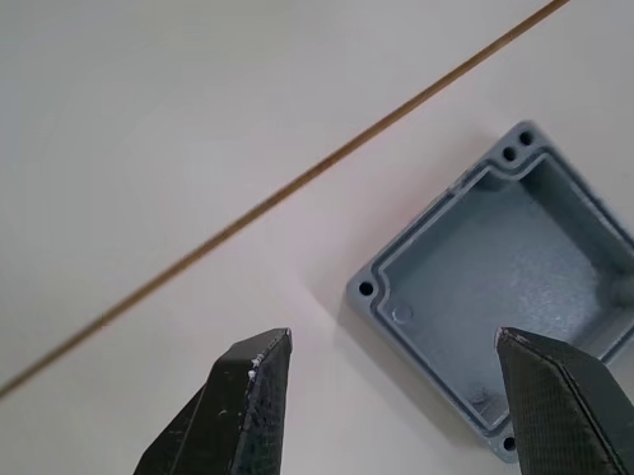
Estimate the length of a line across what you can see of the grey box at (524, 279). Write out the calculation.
True size ≈ 7.3 cm
Edges: (426, 376), (602, 203)
Apparent size = √((602 - 426)² + (376 - 203)²) = 247 px
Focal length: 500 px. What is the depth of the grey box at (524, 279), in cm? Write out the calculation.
Depth = focal length · true size / apparent size = 500 · 7.3 / 247 = 14.8 cm
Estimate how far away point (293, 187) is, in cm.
15.4
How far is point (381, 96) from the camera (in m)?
0.156
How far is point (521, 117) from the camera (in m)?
0.157
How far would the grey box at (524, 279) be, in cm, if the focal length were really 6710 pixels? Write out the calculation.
Depth = focal length · true size / apparent size = 6710 · 7.3 / 247 = 198.3 cm
